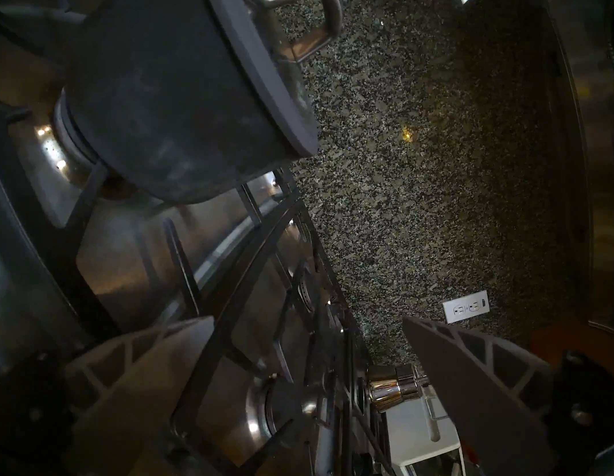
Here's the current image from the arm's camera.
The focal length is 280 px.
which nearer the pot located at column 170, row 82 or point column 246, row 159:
the pot located at column 170, row 82
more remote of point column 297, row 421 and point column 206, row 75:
point column 297, row 421
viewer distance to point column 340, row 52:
51 cm
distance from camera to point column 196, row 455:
13 cm
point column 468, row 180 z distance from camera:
56 cm
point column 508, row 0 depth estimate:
42 cm
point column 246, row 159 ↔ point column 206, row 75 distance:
5 cm
